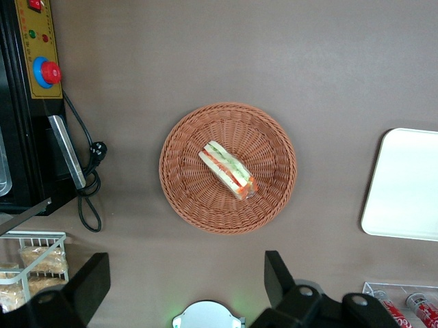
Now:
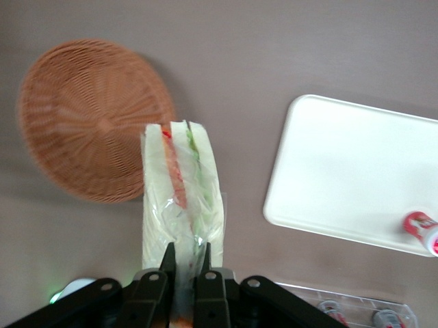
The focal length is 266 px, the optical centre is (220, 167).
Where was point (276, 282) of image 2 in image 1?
[369, 282]
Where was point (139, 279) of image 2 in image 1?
on the gripper
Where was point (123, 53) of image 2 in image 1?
[254, 111]
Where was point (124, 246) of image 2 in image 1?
[237, 267]
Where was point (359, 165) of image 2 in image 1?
out of view
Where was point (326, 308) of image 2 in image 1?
[417, 300]
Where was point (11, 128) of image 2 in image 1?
[138, 178]
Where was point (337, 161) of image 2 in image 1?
[420, 178]
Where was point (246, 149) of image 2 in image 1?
[345, 176]
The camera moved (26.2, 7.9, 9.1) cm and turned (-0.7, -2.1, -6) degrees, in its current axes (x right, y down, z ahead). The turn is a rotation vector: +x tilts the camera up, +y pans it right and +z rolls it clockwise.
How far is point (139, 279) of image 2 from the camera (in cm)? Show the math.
In image 1: it moves with the camera, so can't triangulate
Depth ≈ 11.9 cm
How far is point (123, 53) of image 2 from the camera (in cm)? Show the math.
In image 1: (254, 111)
Lens distortion: small
With the camera's turn undone = (254, 111) rotated by (0.7, 2.1, 6) degrees = (270, 112)
Disparity in x = 270 - 123 = 147 px
Pixels from centre = 270 - 220 = 50 px
Depth = (focal length * move right - pixels from centre * move ahead) / disparity = (266 * 26.2 - 50 * 9.1) / 147 = (6969.2 - 455) / 147 = 6514.2 / 147 = 44.3 cm
